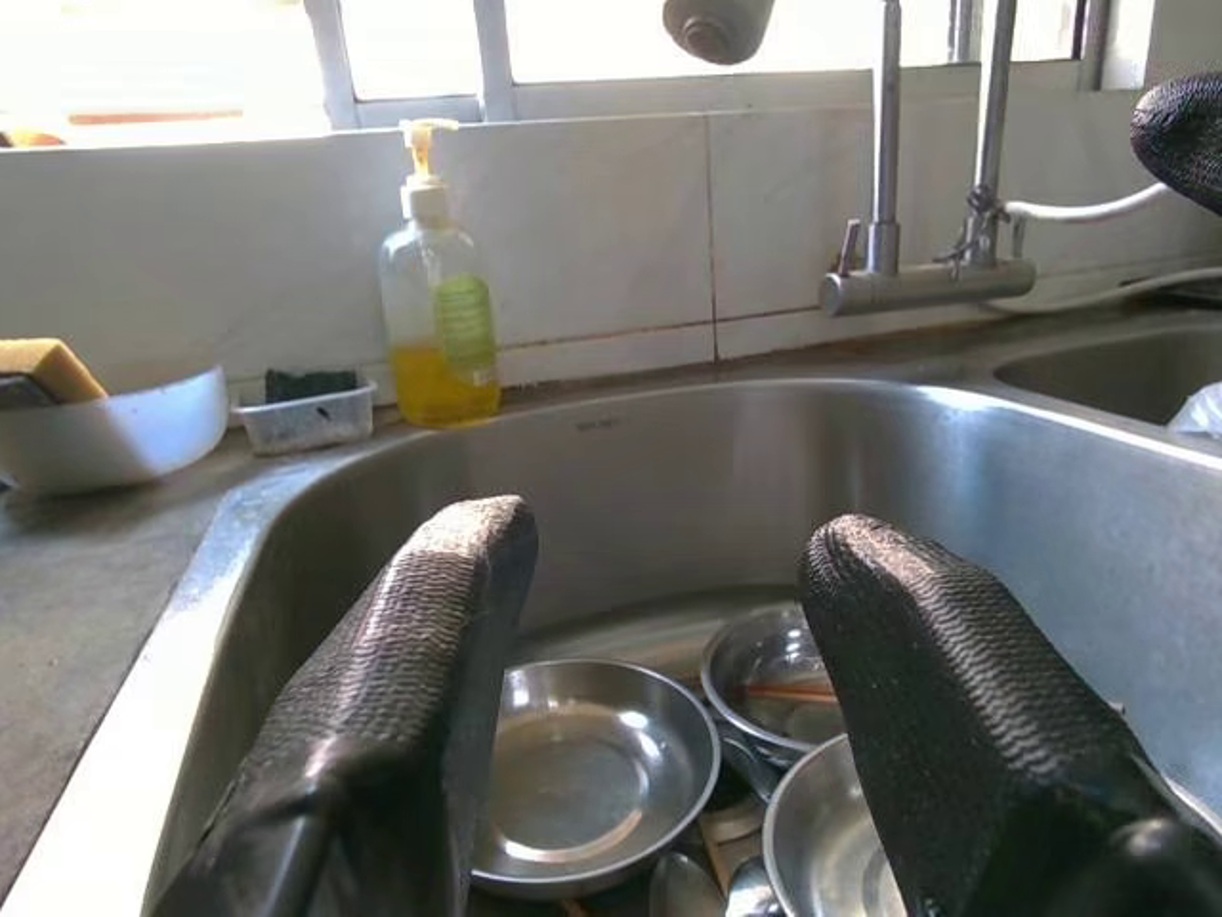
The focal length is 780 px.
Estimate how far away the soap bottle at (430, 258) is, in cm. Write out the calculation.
Physical size ~ 18.7 cm
Endpoints: (412, 123), (453, 424)
Apparent size = sqrt((453 - 412)**2 + (424 - 123)**2) = 304 px
Distance from the camera = focal length * physical size / apparent size = 780 * 18.7 / 304 = 48.0 cm
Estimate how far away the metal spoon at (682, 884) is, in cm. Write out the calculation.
Physical size ~ 3.2 cm
Endpoints: (652, 884), (715, 884)
Apparent size = 715 - 652 = 63 px
Distance from the camera = focal length * physical size / apparent size = 780 * 3.2 / 63 = 39.6 cm
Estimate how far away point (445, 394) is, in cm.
50.4
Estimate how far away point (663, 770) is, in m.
0.46
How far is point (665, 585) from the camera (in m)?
0.59
